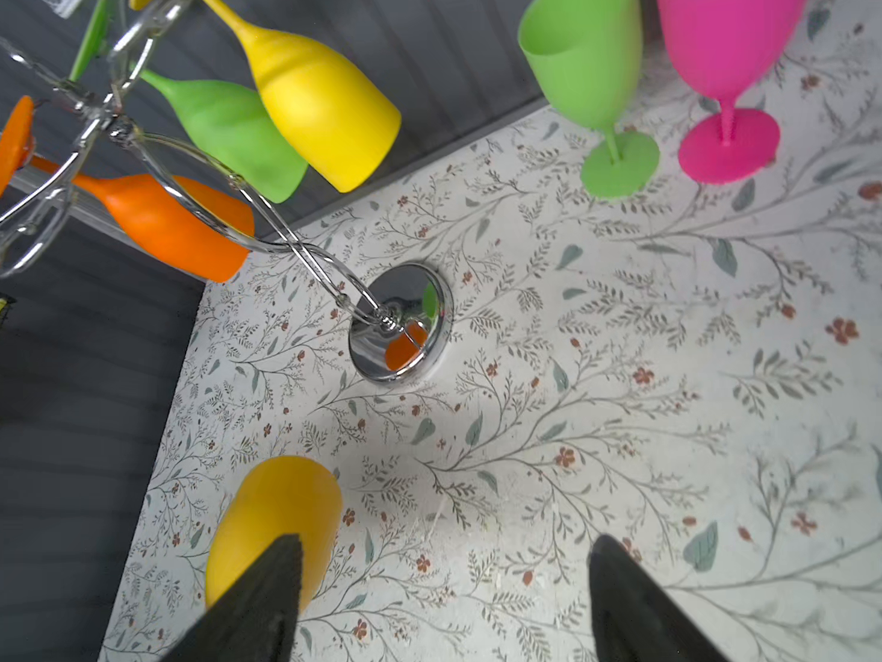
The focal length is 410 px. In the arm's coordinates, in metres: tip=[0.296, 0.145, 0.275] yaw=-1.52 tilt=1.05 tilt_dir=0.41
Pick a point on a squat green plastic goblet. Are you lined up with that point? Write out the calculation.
Squat green plastic goblet: pixel (584, 1)
Going straight down, the gripper lands at: (634, 551)
Gap right in the picture ≈ 0.064 m (as if seen from straight overhead; perspective puts the point's pixel left of the landing spot)
Gap up in the picture ≈ 0.359 m
Picture right, in the arm's axes = (cos(yaw), sin(yaw)) = (cos(-1.52), sin(-1.52)) = (0.051, -0.999)
Picture up, in the arm's axes = (-sin(yaw), cos(yaw)) = (0.999, 0.051)
Move = gap right × picture right + gap up × picture up = 0.064 × (0.051, -0.999) + 0.359 × (0.999, 0.051) = (0.362, -0.046) m
Goal = tip + move = (0.296, 0.145) + (0.362, -0.046) = (0.658, 0.099) m
Distance to move = √(0.362² + (-0.046)²) = 0.365 m
Lined up (within 0.02 m)? 0.365 ≥ 0.02, so no
